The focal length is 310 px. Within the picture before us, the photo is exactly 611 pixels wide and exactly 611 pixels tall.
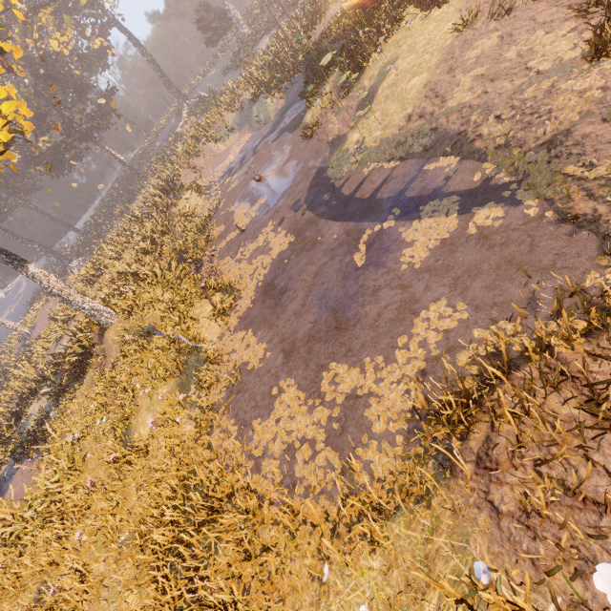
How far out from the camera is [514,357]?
3.92 meters

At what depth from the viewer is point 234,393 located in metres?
7.34

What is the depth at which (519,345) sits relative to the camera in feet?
13.0

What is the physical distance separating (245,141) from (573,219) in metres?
23.8

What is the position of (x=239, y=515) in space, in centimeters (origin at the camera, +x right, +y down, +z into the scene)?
(-110, 347, 506)

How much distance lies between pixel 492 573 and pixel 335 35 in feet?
70.5

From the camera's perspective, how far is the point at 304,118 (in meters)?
15.5

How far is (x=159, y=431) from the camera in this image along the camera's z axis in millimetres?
7766

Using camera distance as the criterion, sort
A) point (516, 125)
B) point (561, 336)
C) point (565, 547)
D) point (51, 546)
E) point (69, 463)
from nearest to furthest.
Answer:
point (565, 547) < point (561, 336) < point (516, 125) < point (51, 546) < point (69, 463)

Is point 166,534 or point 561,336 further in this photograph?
point 166,534

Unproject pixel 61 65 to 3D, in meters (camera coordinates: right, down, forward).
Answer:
(-31.11, -30.63, 38.97)

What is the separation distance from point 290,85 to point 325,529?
24.8 meters

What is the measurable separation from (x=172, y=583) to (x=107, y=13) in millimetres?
59994

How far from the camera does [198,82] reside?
5294 cm

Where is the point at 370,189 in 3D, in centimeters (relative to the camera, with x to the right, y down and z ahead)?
(177, -314, 828)

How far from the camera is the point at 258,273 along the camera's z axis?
995cm

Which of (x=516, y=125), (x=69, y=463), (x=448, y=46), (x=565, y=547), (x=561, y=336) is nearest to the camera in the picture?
(x=565, y=547)

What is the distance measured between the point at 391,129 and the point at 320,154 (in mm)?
4016

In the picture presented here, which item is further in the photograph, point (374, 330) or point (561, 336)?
point (374, 330)

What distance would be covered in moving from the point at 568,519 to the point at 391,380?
2.53 m

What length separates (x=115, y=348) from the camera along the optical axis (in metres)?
11.5

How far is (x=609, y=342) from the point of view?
321 cm
